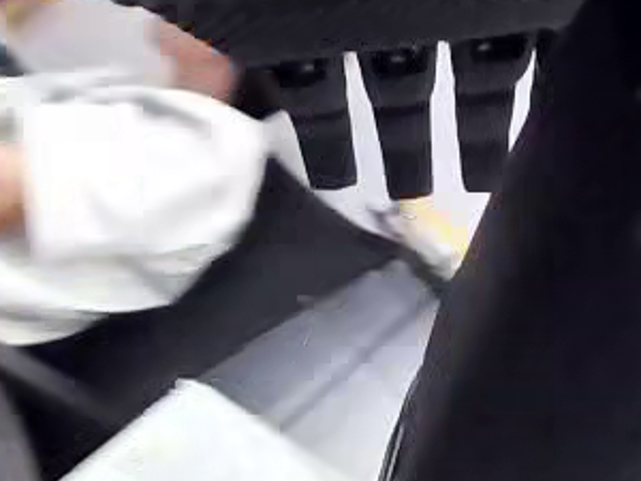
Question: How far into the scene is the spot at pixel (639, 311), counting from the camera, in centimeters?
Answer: 5.7 centimeters

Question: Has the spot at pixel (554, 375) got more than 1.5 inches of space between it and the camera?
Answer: yes

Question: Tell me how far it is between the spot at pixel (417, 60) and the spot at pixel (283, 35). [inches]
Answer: 2.1 inches

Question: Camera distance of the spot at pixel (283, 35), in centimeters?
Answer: 7.8 centimeters

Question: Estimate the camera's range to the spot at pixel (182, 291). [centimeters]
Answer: 76.5 centimeters

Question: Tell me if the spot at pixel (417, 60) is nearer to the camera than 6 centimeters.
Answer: no

